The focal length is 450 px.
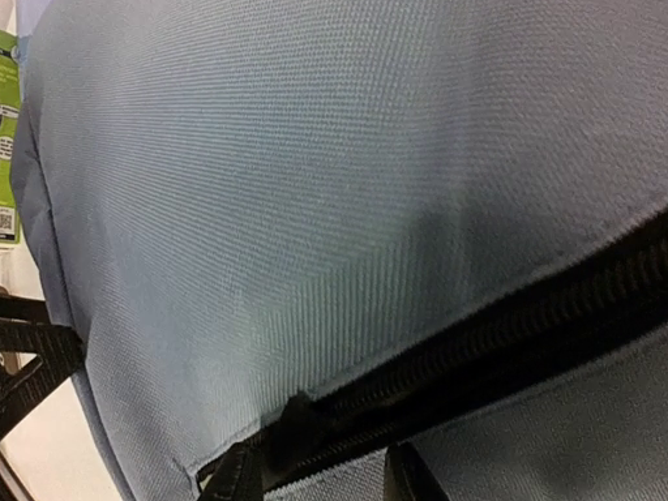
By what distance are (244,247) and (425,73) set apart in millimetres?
56

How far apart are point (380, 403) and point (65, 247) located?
5.79 inches

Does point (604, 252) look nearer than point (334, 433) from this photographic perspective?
Yes

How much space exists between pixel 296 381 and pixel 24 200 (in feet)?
0.576

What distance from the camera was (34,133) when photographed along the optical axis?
18.7cm

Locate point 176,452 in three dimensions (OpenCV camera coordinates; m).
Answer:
(-0.050, 0.065, 0.129)

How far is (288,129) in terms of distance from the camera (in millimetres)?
97

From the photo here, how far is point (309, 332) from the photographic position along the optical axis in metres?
0.095

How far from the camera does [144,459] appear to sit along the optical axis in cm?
13.7

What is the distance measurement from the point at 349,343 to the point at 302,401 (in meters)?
0.018

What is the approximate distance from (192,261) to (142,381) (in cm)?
5.3

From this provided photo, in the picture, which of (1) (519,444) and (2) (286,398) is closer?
(1) (519,444)

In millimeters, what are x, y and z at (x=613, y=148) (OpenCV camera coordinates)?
(44, -16, 60)

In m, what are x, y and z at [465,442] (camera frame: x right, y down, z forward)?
(0.027, 0.039, 0.084)

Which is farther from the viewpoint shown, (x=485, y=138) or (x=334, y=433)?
(x=334, y=433)

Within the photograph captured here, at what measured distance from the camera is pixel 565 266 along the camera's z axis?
0.213 feet

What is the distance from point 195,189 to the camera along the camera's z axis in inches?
4.48

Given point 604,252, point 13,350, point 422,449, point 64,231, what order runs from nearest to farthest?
point 604,252, point 422,449, point 13,350, point 64,231

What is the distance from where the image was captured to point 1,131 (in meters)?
0.306

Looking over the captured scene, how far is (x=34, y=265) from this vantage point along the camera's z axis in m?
0.297

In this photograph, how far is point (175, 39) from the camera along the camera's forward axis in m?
0.122

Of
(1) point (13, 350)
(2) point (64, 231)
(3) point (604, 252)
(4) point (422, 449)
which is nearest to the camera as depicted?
(3) point (604, 252)

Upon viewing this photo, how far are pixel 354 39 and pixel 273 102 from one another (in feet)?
0.079
